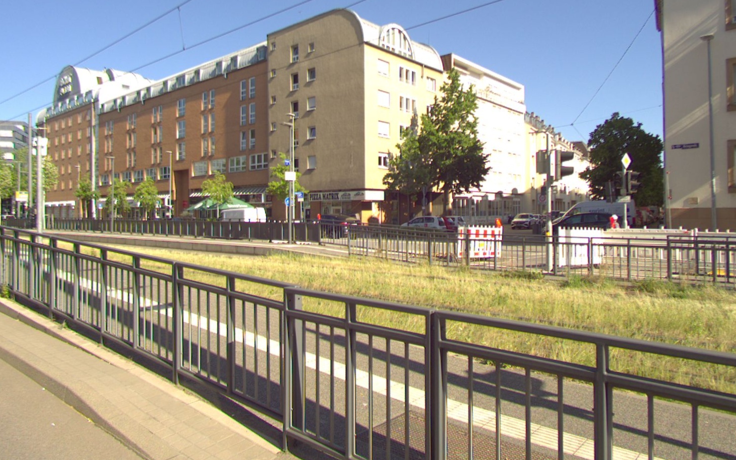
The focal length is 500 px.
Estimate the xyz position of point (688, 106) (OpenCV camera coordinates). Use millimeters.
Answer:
(13199, -4985, 20962)

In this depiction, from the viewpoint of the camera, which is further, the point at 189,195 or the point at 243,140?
the point at 189,195

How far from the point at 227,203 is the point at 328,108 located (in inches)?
531

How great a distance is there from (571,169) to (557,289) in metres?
4.05

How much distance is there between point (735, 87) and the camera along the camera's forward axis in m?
20.1

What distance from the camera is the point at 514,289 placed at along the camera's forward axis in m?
9.73

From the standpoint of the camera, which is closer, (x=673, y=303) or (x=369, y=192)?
(x=673, y=303)

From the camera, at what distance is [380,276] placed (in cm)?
1183

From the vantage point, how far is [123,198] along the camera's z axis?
205 ft

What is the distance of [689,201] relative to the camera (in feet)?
69.3

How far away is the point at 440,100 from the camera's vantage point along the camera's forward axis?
52.1 m

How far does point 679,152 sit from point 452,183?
2181cm

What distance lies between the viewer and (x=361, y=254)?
16386mm

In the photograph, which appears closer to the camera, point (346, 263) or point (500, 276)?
point (500, 276)

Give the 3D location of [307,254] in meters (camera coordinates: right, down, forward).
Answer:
(-1.93, 0.73, 15.74)

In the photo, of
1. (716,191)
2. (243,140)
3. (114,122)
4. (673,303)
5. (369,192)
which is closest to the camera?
(673,303)

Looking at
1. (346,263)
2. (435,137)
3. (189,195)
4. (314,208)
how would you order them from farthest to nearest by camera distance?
(189,195), (314,208), (435,137), (346,263)

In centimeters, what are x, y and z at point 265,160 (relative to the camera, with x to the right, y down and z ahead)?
(-1185, -789, 5725)

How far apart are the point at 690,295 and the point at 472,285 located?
3.67 metres

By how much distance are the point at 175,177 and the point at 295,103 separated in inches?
994

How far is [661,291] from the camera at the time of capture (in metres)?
9.55

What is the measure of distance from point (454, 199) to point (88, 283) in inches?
2025

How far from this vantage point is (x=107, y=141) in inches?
3058
